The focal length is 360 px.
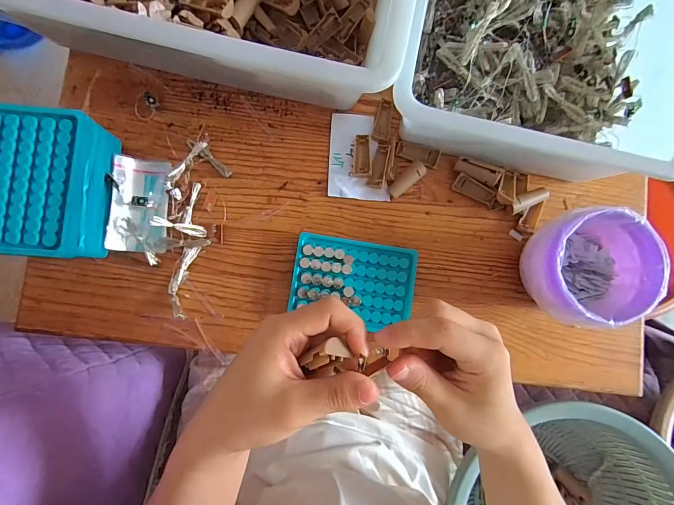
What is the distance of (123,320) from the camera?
0.393 m

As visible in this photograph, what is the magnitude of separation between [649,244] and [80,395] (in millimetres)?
545

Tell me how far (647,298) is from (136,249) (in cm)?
51.1

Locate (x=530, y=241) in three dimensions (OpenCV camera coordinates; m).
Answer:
(0.200, -0.011, 0.373)

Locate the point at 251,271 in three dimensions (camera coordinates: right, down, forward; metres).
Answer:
(-0.096, 0.021, 0.406)

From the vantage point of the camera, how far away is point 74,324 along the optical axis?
388mm

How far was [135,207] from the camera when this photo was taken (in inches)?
15.10

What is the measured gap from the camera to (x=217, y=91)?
1.368 ft

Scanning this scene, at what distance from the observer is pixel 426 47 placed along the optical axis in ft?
1.306

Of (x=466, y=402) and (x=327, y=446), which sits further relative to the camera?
(x=327, y=446)

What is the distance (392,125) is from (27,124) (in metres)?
0.356

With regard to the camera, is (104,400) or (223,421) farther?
(104,400)

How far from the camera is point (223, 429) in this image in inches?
8.04

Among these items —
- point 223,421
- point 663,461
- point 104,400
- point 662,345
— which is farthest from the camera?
point 662,345

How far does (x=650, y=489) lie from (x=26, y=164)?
73.6 cm

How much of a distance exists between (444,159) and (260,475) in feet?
1.287

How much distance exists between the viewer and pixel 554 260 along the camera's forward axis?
339 millimetres

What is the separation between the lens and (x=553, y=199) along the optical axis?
437 millimetres

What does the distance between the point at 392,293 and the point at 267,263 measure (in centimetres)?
14.3

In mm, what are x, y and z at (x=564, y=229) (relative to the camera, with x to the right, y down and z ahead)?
(213, -22, 339)

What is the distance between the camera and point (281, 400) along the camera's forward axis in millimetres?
195

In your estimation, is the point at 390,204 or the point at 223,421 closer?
the point at 223,421

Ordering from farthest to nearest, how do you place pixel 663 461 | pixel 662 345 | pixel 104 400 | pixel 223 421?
pixel 662 345 > pixel 663 461 > pixel 104 400 > pixel 223 421
